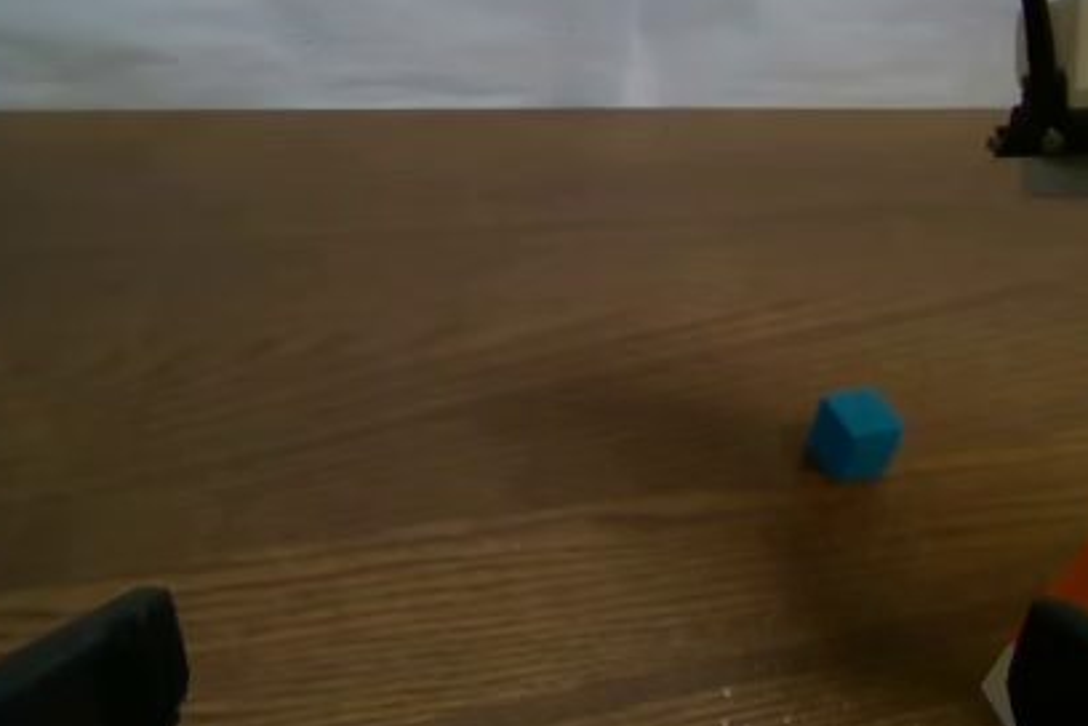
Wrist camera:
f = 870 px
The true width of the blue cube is 38 mm.
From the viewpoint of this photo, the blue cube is 354 mm away.
